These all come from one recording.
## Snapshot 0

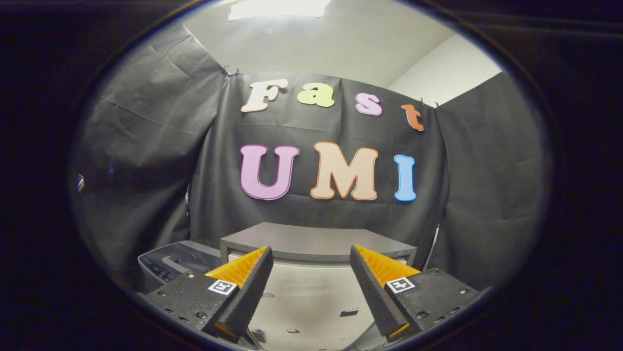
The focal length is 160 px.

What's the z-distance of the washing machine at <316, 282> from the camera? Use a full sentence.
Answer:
The washing machine at <316, 282> appears at a camera distance of 21.7 centimetres.
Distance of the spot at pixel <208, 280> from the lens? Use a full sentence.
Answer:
The spot at pixel <208, 280> appears at a camera distance of 6.0 centimetres.
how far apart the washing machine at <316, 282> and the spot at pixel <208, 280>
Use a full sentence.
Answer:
The spot at pixel <208, 280> lies at a distance from the washing machine at <316, 282> of about 21.2 centimetres.
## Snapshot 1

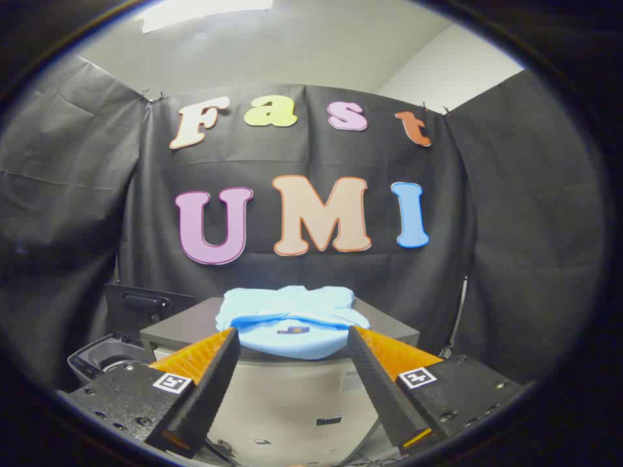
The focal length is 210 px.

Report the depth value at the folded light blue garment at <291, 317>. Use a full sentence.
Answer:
The distance from the camera to the folded light blue garment at <291, 317> is 26.5 centimetres.
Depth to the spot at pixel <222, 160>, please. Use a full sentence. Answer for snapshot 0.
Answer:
In camera coordinates, the spot at pixel <222, 160> has a depth of 67.2 centimetres.
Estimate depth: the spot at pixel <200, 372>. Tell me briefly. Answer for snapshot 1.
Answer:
The spot at pixel <200, 372> sits 7.1 centimetres from the camera.
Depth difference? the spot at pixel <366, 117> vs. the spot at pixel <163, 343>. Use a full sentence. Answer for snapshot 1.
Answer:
The camera's distance to the spot at pixel <366, 117> is greater than its distance to the spot at pixel <163, 343> by 62.1 centimetres.
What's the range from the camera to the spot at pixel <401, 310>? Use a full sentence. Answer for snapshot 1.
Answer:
The spot at pixel <401, 310> lies at roughly 67.2 centimetres from the camera.
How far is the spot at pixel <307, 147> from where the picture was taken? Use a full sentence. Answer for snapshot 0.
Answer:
The spot at pixel <307, 147> lies at roughly 71.3 centimetres from the camera.
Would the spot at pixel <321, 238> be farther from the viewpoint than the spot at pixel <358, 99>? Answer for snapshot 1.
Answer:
No
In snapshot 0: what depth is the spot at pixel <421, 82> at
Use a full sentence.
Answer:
In camera coordinates, the spot at pixel <421, 82> has a depth of 114.7 centimetres.
